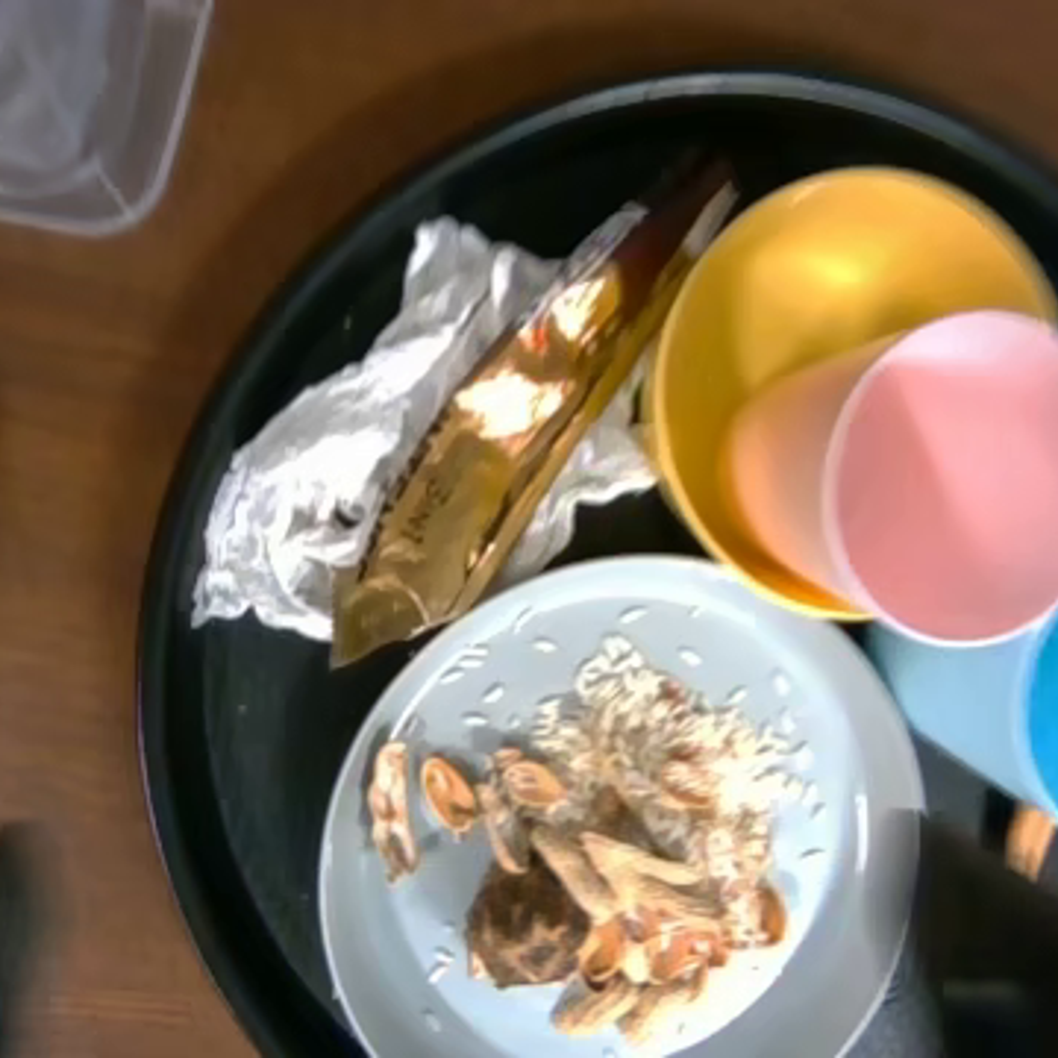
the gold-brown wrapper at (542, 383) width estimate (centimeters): 3.6
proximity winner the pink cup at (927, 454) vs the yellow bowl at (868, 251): pink cup
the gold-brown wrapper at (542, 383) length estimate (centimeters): 15.6
